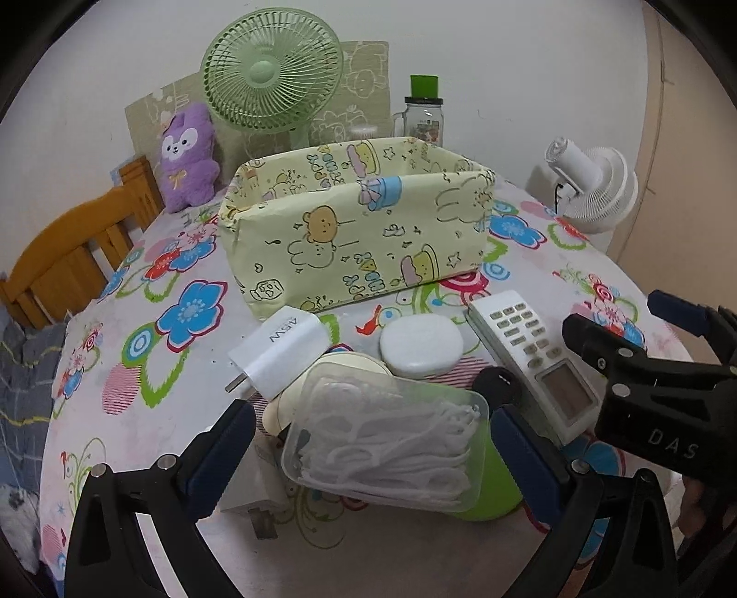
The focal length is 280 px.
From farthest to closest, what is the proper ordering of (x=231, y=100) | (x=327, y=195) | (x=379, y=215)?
(x=231, y=100) → (x=379, y=215) → (x=327, y=195)

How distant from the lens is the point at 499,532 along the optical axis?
0.353ft

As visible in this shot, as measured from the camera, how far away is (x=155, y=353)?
0.20 meters

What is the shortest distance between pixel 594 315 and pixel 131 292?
0.53 meters

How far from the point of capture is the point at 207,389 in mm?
178

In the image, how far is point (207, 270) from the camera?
0.28m

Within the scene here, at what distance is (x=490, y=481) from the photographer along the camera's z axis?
0.12 metres

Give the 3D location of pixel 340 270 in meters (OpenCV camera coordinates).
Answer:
(-0.021, -0.036, 0.196)

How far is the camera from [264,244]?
0.16m

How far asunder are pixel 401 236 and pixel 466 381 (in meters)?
0.11

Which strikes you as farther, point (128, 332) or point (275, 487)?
point (128, 332)

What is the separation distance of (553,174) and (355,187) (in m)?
0.90

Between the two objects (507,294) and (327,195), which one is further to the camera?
(507,294)

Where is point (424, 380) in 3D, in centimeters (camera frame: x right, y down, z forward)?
(3.4, 3.8, 17.7)

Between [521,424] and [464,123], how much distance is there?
725mm

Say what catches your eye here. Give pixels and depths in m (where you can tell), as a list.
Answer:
- floss case (387, 441)
- yellow box (354, 229): 0.174 m

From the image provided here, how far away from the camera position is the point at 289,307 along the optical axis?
0.20 meters

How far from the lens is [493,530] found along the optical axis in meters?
0.11
